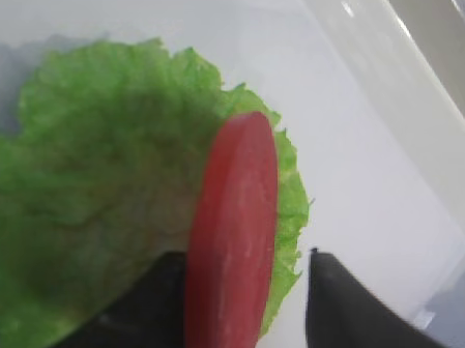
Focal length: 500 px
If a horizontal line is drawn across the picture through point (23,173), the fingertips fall below it.
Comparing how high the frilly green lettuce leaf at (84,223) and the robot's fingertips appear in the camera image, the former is higher.
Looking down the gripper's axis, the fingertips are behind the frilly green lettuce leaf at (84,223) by 0.041 m.
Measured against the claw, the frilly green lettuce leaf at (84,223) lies left.
